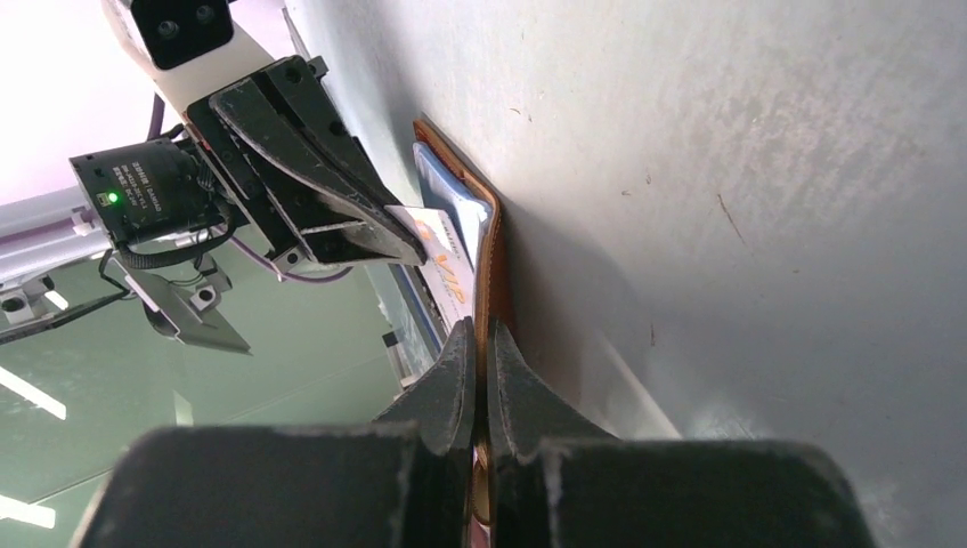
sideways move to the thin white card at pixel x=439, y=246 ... Left by 2.0 centimetres.
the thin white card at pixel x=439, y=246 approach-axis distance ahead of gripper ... 6.5 centimetres.
